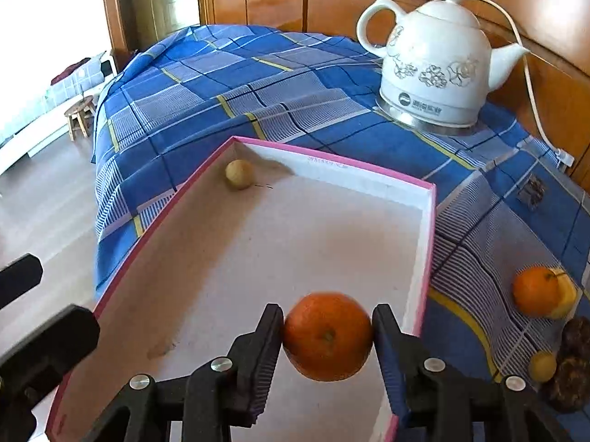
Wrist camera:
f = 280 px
### Check whether the width of the small tan fruit seen at (240, 172) is under 0.01 m.
no

### Tell me how far into the scene the large orange seen at (326, 332) sits, measured from the camera.
0.102 m

